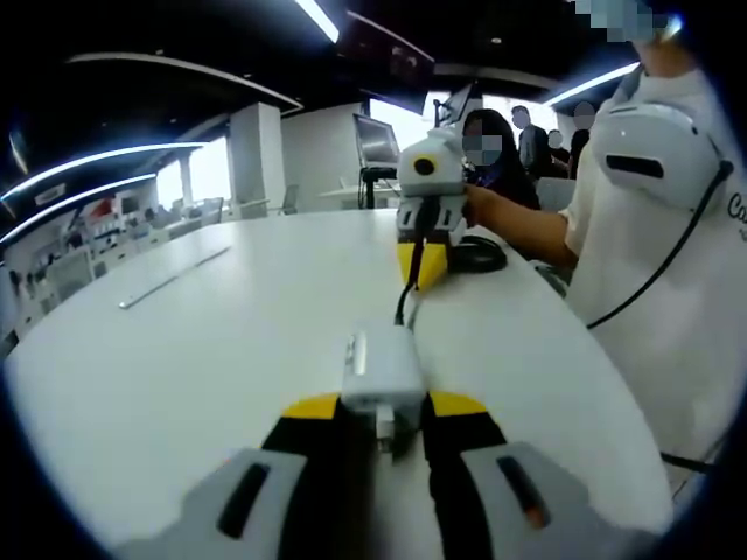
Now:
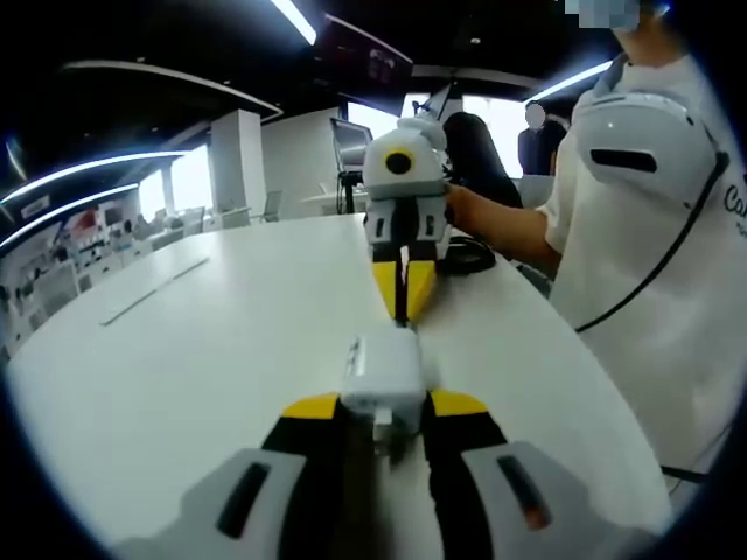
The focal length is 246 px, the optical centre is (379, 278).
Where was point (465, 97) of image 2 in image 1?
[485, 96]
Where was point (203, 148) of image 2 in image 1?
[222, 140]
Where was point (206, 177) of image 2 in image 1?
[224, 169]
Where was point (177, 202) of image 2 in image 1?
[196, 192]
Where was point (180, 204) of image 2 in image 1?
[198, 195]
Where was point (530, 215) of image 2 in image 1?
[551, 218]
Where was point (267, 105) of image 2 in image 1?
[287, 99]
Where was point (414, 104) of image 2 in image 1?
[435, 102]
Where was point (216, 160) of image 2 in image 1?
[235, 152]
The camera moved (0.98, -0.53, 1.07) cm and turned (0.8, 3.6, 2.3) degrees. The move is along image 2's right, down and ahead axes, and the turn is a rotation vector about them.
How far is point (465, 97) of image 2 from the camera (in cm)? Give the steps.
In image 1: (485, 96)
Lens distortion: too large to triangulate
Depth ≈ 355.8 cm
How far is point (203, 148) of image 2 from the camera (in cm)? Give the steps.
In image 1: (222, 140)
Lens distortion: too large to triangulate
Depth ≈ 388.0 cm
